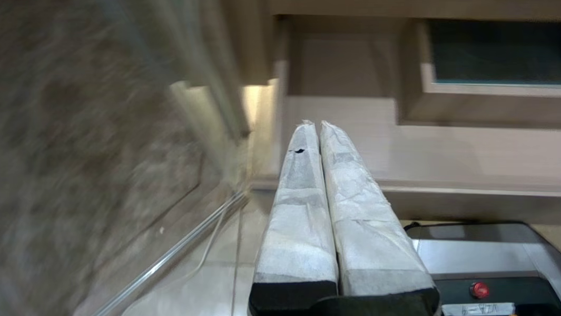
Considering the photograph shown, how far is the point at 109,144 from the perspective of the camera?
0.84m

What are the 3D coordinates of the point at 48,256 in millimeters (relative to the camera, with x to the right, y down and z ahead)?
(-514, 218, 758)

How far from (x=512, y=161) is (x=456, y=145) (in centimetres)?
9.8

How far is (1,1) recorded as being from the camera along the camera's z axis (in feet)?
3.31

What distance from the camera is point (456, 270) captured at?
0.56 m

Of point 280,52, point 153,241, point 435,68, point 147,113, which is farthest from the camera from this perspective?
point 147,113

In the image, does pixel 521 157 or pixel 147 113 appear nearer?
pixel 521 157

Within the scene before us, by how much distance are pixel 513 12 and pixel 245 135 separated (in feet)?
1.88

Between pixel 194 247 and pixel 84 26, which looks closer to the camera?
pixel 194 247

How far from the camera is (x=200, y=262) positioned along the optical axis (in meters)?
0.76

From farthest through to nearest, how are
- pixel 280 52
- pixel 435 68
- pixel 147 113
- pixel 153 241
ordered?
pixel 147 113, pixel 153 241, pixel 435 68, pixel 280 52

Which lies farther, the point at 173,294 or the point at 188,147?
the point at 188,147

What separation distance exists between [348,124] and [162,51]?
0.37 metres

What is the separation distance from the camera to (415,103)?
55.7 cm

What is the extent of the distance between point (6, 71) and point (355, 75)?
36.88 inches

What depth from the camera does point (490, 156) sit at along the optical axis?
586mm

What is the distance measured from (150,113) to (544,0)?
82.1 centimetres

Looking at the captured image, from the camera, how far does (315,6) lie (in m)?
0.49

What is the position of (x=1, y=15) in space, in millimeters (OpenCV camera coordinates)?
(-818, -417, 991)

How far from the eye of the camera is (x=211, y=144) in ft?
1.76

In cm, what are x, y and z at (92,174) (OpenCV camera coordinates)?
(-44.6, 4.0, 81.3)

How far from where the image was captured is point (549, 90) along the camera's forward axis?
1.733 feet

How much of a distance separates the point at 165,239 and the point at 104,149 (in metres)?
0.28
